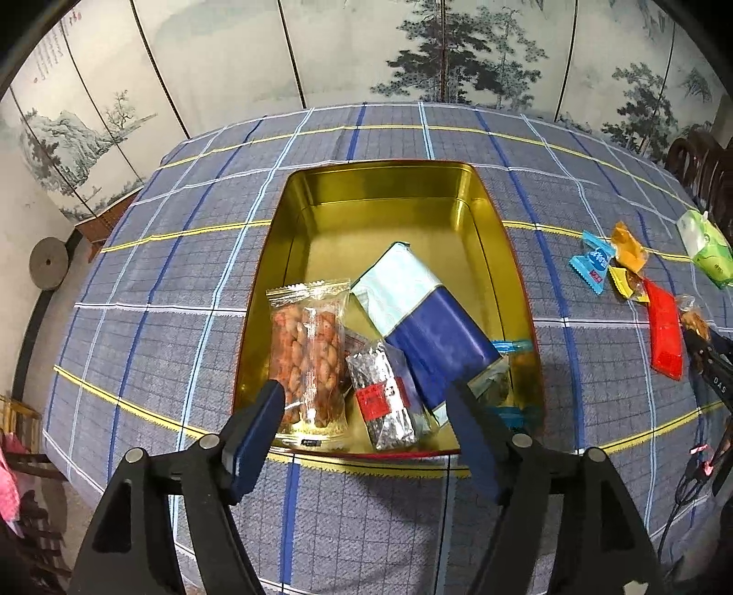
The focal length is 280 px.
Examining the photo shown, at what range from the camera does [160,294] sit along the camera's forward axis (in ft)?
0.824

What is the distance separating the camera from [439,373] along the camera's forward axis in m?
0.157

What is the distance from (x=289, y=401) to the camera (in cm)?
14.7

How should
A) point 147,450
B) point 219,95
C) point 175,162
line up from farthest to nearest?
point 219,95 > point 175,162 > point 147,450

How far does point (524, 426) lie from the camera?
0.476 ft

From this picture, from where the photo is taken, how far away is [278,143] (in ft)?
1.234

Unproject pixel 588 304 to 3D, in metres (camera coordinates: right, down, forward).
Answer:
(0.203, -0.007, 0.198)

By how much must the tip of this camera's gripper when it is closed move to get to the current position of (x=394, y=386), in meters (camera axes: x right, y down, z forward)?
(0.016, 0.005, 0.017)

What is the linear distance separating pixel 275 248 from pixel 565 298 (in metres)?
0.250

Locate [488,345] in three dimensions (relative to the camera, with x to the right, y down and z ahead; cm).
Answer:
(7.3, 2.0, 15.7)

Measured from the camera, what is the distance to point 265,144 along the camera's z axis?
38.0 centimetres

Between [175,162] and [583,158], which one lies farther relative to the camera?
[175,162]

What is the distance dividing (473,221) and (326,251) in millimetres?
143

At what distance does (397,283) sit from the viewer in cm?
18.8

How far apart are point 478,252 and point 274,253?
174 mm

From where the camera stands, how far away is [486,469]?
67 mm

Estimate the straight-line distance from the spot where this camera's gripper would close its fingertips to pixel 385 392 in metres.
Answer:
0.021

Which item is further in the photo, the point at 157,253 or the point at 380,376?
the point at 157,253

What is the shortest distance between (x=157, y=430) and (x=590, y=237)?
1.462 ft

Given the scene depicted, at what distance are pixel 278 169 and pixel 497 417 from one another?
37.2cm

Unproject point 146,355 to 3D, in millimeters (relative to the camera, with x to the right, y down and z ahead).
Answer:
(-218, 44, 217)

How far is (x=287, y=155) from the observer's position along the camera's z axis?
34.8 centimetres

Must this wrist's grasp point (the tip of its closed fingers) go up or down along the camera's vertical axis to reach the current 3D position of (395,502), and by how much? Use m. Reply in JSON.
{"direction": "down", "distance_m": 0.087}

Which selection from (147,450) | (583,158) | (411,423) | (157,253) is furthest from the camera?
(583,158)

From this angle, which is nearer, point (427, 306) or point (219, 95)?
point (427, 306)

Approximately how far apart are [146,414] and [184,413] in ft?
0.168

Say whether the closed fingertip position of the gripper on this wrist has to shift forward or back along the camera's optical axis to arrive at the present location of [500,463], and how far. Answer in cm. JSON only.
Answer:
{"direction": "back", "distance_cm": 6.6}
